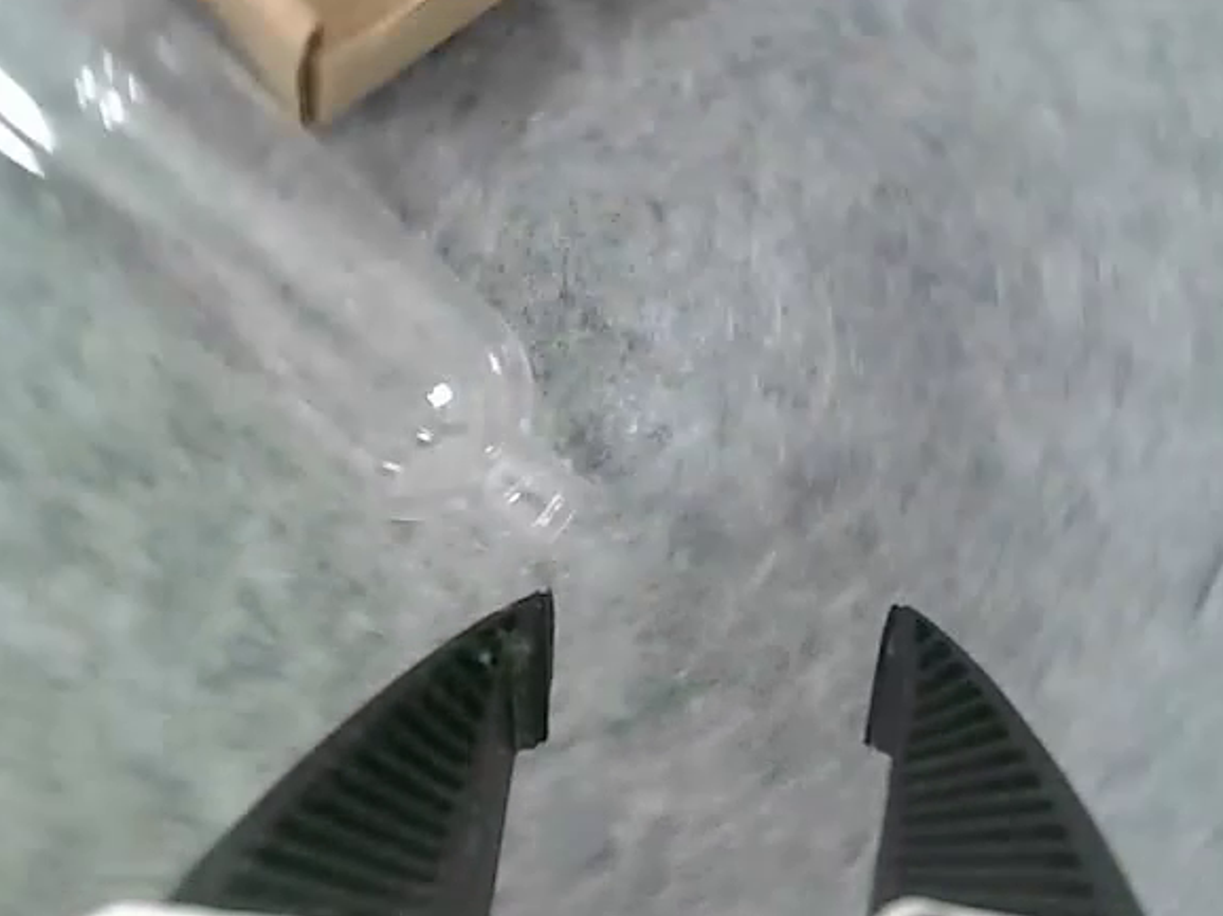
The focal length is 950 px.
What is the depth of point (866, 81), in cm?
22.7
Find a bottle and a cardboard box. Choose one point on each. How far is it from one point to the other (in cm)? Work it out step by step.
Bottle: pixel (121, 106), depth ≈ 17.4 cm
Cardboard box: pixel (290, 41), depth ≈ 13.8 cm
Gap in the image plane ≈ 4.5 cm
Depth gap = 17.4 - 13.8 = 3.6 cm
Straight-line distance = √(gap in the image plane² + depth gap²) = √(4.5² + 3.6²) = 5.8 cm
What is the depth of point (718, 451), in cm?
22.1
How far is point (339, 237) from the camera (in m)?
0.189
